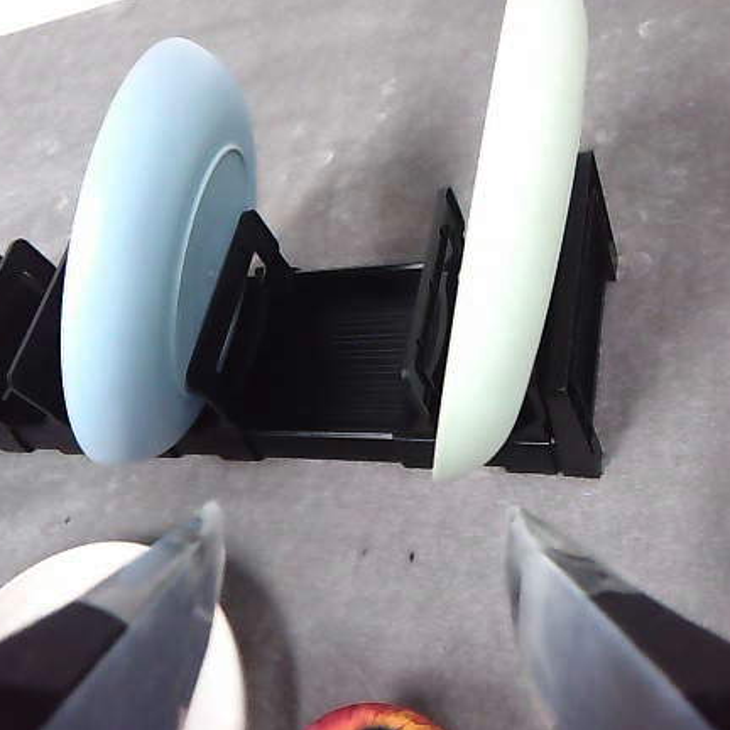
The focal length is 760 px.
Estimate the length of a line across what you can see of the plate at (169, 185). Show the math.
Actual size ≈ 17.8 cm
Opposite edges: (99, 460), (205, 51)
Size in pixels = √((205 − 99)² + (460 − 51)²) = 423 px
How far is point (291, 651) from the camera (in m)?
0.350
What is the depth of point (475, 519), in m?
0.346
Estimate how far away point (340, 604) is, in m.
0.352
